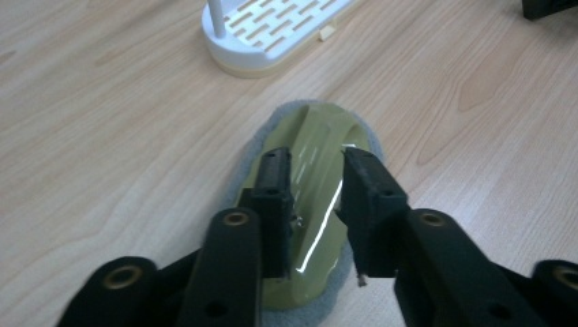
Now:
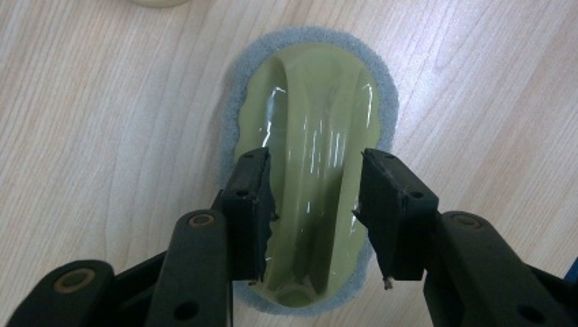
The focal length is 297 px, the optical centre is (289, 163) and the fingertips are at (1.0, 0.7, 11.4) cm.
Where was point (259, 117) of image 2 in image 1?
[279, 141]
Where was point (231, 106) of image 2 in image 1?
[262, 133]
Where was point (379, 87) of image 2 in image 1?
[370, 144]
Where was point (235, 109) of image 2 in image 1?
[264, 135]
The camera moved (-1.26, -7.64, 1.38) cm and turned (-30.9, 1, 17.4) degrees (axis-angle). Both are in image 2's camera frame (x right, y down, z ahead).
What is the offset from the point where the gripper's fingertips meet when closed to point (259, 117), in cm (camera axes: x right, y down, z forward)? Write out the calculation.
Same point in image 1: (279, 141)
Lens distortion: small
Without the rotation = (279, 141) rotated by (30.9, -1, -17.4) degrees = (235, -37)
Shift in y = -37 − 117 = -154 px
Pixels from centre = -37 − 163 = -200 px
Depth = (focal length × move down − pixels from centre × move ahead) ÷ shift = (297 × (-7.64) − (-200) × 1.38) ÷ (-154) = (-2269.08 − (-276)) ÷ (-154) = -1993.08 ÷ (-154) = 12.9 cm
Right of the camera = (x − centre x) × depth ÷ focal length = (259 − 289) × 12.9 ÷ 297 = -1.3 cm
Down from the camera = (y − centre y) × depth ÷ focal length = (117 − 163) × 12.9 ÷ 297 = -2.0 cm
Offset = (right, down, depth) − fingertips = (-1.3, -2.0, 12.9) − (1.0, 0.7, 11.4) = (-2.3, -2.7, 1.5) cm
Is that point where the fingertips would close? no
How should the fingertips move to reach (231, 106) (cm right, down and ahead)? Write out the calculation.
Same point in image 1: (262, 133)
Lens distortion: small
Without the rotation = (262, 133) rotated by (30.9, -1, -17.4) degrees = (212, -41)
Shift in y = -41 − 106 = -147 px
Pixels from centre = -41 − 163 = -204 px
Depth = (focal length × move down − pixels from centre × move ahead) ÷ shift = (297 × (-7.64) − (-204) × 1.38) ÷ (-147) = (-2269.08 − (-281.52)) ÷ (-147) = -1987.56 ÷ (-147) = 13.5 cm
Right of the camera = (x − centre x) × depth ÷ focal length = (231 − 289) × 13.5 ÷ 297 = -2.6 cm
Down from the camera = (y − centre y) × depth ÷ focal length = (106 − 163) × 13.5 ÷ 297 = -2.6 cm
Offset = (right, down, depth) − fingertips = (-2.6, -2.6, 13.5) − (1.0, 0.7, 11.4) = (-3.6, -3.3, 2.1) cm
Is that point where the fingertips would close? no
